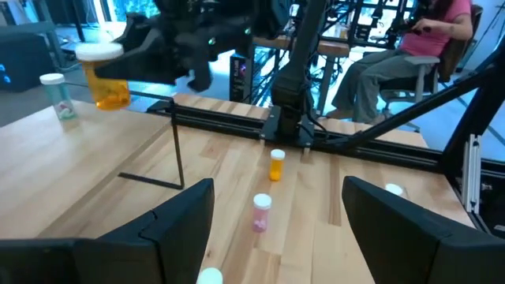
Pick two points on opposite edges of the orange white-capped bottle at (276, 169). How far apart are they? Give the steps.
True size ≈ 6.5 cm
Endpoints: (276, 181), (278, 149)
Size in pixels = √((278 − 276)² + (181 − 149)²) = 32 px
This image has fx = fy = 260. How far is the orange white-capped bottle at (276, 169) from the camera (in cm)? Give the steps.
Depth = focal length × true size / size in pixels = 260 × 6.5 / 32 = 52.8 cm
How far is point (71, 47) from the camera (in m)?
3.42
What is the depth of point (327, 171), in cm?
55.0
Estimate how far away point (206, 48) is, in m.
0.26
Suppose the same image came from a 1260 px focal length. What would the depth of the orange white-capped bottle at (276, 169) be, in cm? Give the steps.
Depth = focal length × true size / size in pixels = 1260 × 6.5 / 32 = 255.9 cm
